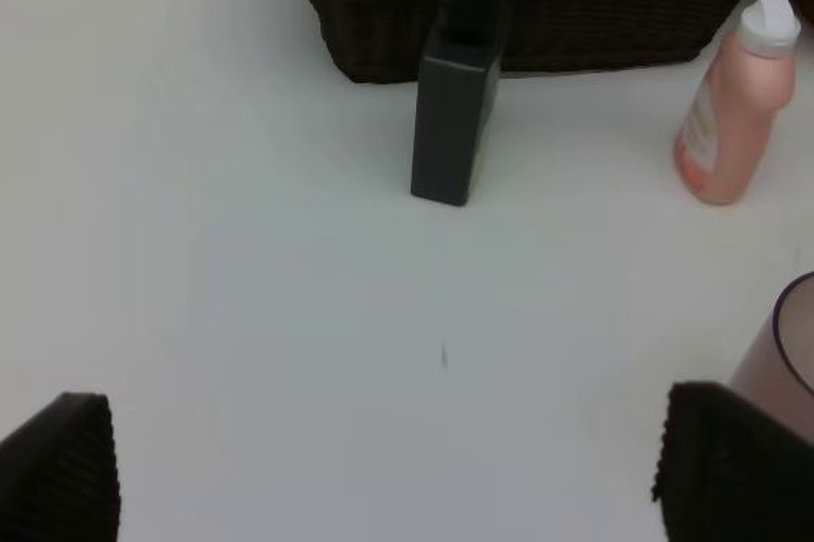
point-to-point distance the deep dark-brown wicker basket at column 585, row 15–the dark green pump bottle at column 455, row 129: 13.4 centimetres
required jaw opening for the slim pink white-capped bottle at column 727, row 129: 4.2 centimetres
the translucent mauve cup at column 793, row 343 to the slim pink white-capped bottle at column 727, row 129 straight line: 14.3 centimetres
